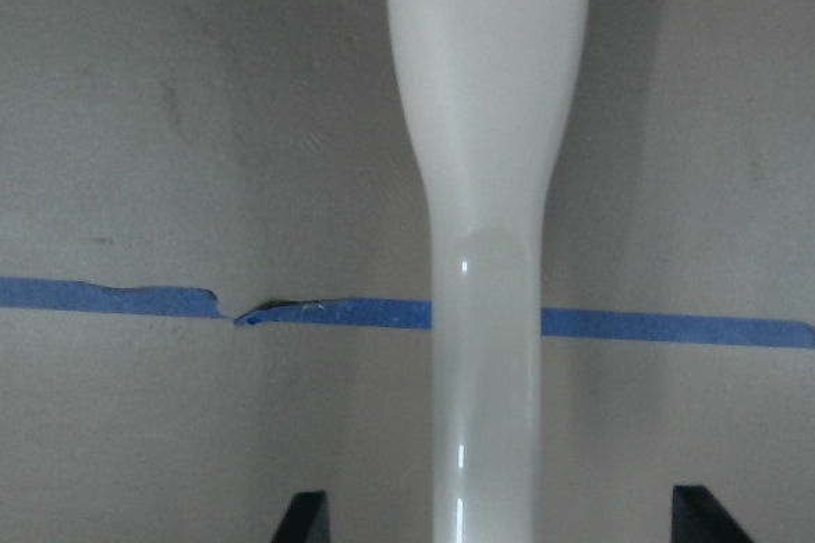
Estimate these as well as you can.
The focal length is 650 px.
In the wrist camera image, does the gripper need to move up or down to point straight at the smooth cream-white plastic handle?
up
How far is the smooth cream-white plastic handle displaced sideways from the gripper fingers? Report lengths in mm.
left: 4 mm
